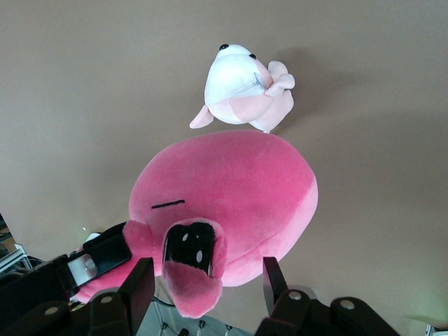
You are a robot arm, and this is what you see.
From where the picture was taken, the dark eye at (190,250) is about 16.2 cm away.
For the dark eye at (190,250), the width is 3.1 cm.
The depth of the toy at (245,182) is 18.8 cm.
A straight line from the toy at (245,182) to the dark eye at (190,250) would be 5.9 cm long.
